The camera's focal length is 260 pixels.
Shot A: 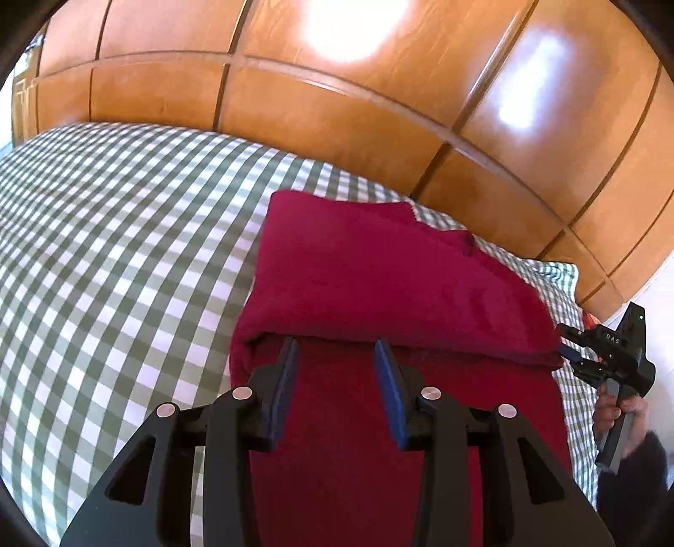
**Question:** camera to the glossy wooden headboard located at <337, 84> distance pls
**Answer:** Depth: 12.4 in.

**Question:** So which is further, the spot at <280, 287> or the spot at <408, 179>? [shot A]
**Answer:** That's the spot at <408, 179>.

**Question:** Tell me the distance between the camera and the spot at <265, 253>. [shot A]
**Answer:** Its depth is about 8.2 in.

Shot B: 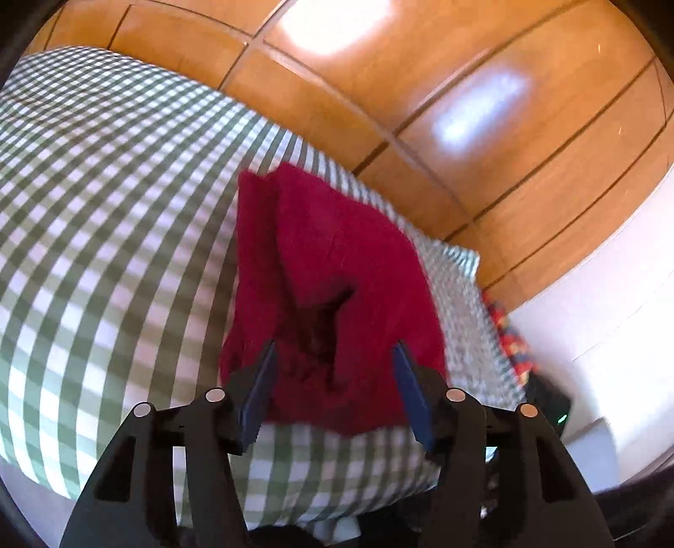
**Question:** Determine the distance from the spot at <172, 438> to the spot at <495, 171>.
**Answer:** Approximately 32.8 in.

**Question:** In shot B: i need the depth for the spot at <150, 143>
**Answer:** It's 8.4 in away.

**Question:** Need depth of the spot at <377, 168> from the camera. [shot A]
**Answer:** It's about 16.4 in away.

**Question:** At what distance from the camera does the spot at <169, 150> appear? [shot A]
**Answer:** Roughly 10.5 in from the viewpoint.

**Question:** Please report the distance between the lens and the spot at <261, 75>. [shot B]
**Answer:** Roughly 15.9 in from the viewpoint.

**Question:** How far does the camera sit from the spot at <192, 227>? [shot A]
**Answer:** About 8.4 in.

